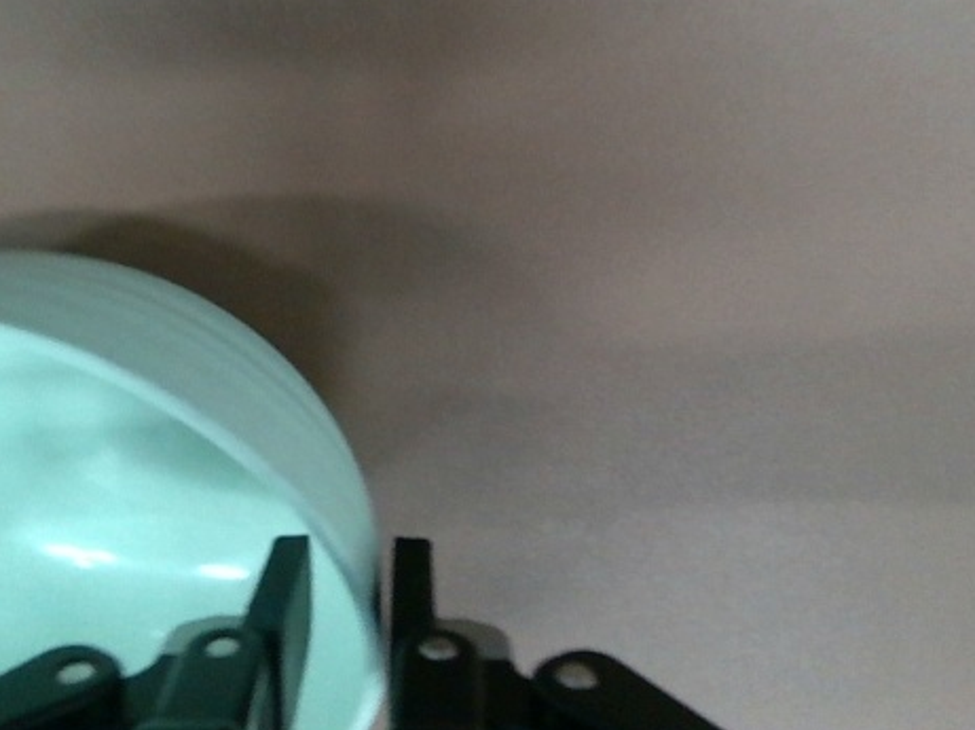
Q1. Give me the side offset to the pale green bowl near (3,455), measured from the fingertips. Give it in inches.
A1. Left 3.3in.

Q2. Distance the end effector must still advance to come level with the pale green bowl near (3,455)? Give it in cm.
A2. 2.7cm.

